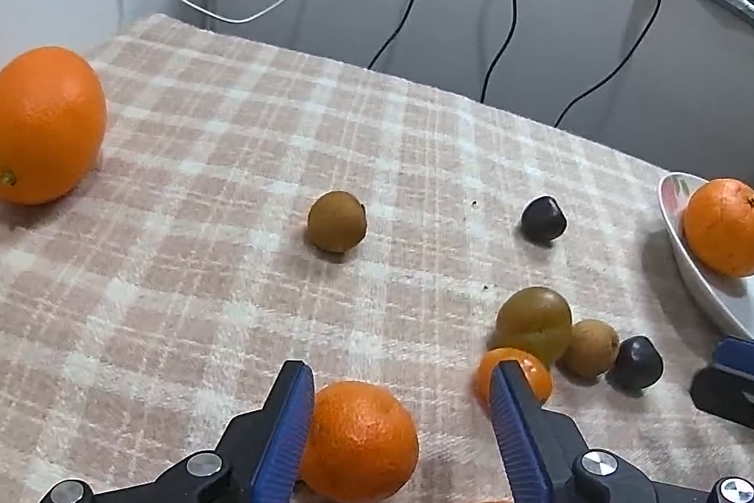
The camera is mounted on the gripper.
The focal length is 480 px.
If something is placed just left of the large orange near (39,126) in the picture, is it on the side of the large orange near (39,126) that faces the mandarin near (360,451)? no
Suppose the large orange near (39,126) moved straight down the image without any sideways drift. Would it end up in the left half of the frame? yes
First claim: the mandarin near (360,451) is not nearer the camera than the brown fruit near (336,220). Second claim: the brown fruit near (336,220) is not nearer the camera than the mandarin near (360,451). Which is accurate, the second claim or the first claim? the second claim
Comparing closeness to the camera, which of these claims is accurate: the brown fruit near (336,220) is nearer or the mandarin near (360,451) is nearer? the mandarin is nearer
